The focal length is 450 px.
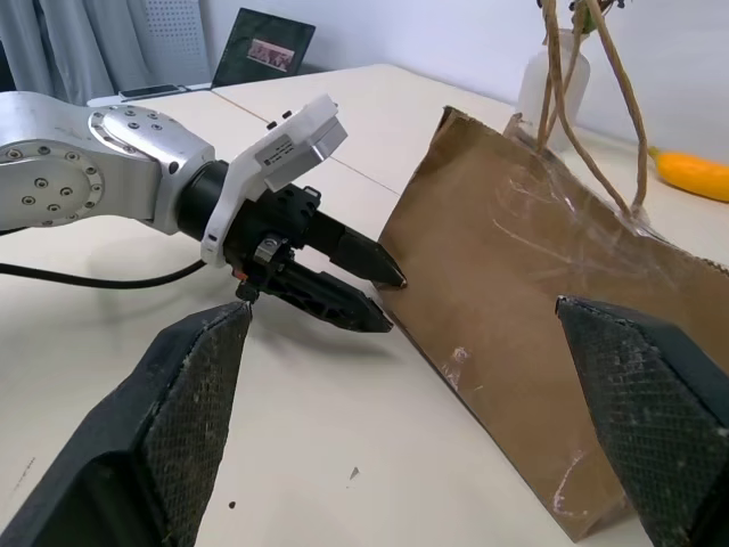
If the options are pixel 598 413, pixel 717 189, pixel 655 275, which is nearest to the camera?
pixel 598 413

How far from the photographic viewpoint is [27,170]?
21.1 cm

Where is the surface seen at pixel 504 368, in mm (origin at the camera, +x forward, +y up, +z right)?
(236, -51, 78)

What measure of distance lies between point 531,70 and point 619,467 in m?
0.566

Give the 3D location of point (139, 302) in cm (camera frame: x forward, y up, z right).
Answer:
(30.1, -2.1, -14.8)

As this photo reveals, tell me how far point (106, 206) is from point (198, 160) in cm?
5.7

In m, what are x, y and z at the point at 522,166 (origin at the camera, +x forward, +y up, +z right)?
(0.233, 0.055, 0.086)

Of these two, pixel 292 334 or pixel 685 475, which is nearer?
pixel 685 475

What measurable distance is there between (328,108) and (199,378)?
17.8 cm

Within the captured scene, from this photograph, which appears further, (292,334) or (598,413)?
(292,334)

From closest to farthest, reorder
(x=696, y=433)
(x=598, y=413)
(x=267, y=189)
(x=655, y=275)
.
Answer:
1. (x=696, y=433)
2. (x=598, y=413)
3. (x=655, y=275)
4. (x=267, y=189)

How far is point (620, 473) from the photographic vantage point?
78 mm

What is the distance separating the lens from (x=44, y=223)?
0.770ft

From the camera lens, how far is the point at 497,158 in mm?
246

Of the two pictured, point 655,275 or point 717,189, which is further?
point 717,189

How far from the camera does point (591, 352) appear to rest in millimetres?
88

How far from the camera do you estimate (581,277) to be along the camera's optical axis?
0.207 metres

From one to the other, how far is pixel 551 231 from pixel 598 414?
0.150 meters

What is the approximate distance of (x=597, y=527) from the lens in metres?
0.208

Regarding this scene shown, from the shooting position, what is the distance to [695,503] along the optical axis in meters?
0.062

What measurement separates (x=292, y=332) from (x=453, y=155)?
15.1 cm

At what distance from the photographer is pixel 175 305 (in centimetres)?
30.2
